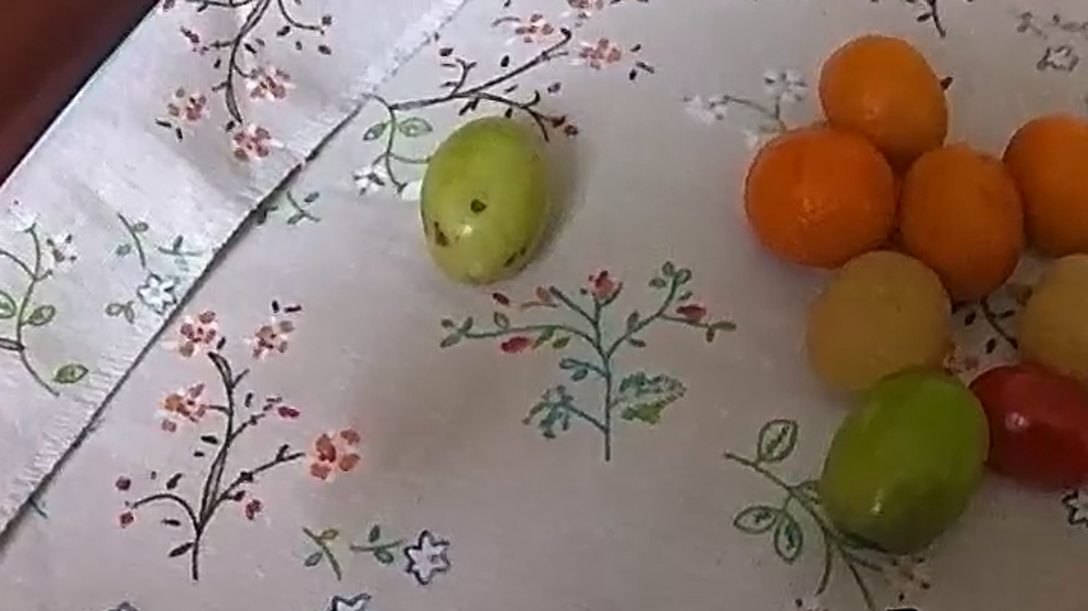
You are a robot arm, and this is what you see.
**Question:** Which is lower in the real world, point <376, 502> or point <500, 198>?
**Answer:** Point <376, 502>.

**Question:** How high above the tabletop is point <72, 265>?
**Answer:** 1.5 centimeters.

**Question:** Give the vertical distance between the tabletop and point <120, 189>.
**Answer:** 2.0 centimeters.

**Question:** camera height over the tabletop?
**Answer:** 19.7 centimeters.

